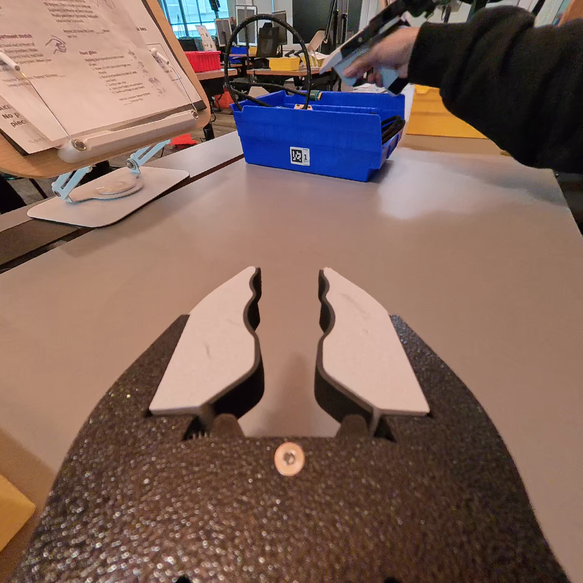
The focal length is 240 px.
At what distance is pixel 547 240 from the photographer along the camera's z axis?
0.992 feet

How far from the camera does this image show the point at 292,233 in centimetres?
32.9

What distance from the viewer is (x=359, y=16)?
4.804 meters

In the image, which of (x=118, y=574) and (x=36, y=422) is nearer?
(x=118, y=574)

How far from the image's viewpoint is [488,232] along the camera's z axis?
0.321 metres

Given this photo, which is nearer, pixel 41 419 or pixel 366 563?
pixel 366 563

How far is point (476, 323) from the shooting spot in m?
0.217

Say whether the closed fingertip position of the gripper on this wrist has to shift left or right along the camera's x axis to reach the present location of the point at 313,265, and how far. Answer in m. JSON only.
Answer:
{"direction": "right", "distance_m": 0.026}

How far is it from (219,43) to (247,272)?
5.429 meters

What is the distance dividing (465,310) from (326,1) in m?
6.983

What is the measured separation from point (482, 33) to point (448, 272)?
0.332 metres

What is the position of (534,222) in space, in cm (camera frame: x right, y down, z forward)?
(33.1, -9.4, 33.4)

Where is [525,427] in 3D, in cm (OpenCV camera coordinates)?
(15.1, 8.7, 15.8)

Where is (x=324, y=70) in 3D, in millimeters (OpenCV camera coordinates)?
(62, -413, 458)

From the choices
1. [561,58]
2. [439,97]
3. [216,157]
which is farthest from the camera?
[439,97]

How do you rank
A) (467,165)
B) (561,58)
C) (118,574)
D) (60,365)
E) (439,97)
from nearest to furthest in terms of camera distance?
(118,574) → (60,365) → (561,58) → (467,165) → (439,97)

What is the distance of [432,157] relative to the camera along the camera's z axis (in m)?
0.530

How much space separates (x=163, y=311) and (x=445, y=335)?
25.7 cm

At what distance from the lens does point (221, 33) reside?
12.022 feet

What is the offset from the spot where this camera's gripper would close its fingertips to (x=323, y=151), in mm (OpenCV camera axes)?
(57, -241, 296)

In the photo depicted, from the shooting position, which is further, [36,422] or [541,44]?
[541,44]

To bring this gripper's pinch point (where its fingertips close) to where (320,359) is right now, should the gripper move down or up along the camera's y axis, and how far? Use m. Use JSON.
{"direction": "down", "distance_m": 0.032}

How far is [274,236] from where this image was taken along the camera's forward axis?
32.4 cm

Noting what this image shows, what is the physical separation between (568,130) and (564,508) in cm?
41.3

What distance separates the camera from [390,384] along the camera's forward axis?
68 millimetres

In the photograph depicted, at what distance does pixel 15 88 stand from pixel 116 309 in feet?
0.778

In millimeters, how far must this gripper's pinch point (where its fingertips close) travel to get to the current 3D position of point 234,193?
338
